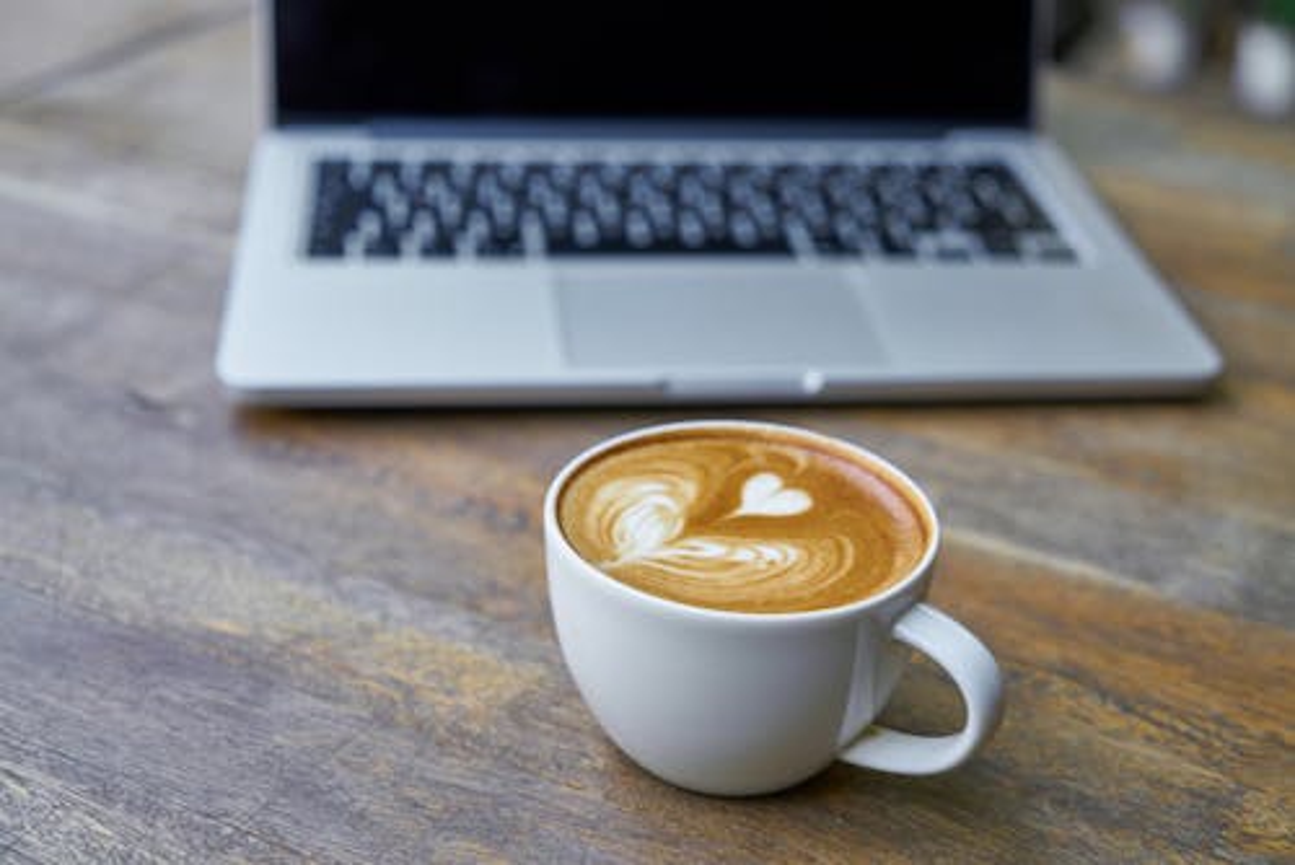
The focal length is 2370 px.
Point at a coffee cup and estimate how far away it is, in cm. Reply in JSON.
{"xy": [752, 607], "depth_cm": 55.2}
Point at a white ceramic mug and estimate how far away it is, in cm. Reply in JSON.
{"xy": [762, 664], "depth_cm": 54.5}
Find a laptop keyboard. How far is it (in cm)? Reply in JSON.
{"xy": [679, 211], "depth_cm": 85.8}
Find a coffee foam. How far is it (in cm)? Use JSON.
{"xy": [742, 521], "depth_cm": 58.6}
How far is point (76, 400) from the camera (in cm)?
75.4
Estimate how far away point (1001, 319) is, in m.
0.80
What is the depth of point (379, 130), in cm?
90.7
